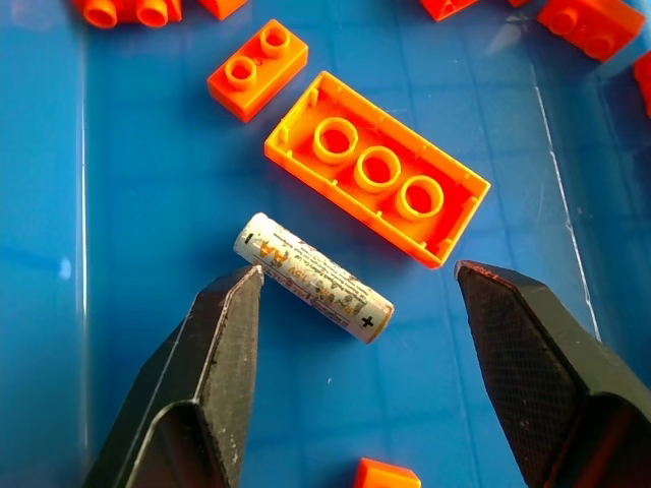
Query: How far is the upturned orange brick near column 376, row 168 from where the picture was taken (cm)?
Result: 12.7 centimetres
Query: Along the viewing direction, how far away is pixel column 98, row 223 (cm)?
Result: 12.2 centimetres
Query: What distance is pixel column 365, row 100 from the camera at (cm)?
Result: 12.6 centimetres
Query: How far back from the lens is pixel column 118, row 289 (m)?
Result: 0.119 metres
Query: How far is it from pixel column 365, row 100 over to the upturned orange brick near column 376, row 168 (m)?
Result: 0.022 metres
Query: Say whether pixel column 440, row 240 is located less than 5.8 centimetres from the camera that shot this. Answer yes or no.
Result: no
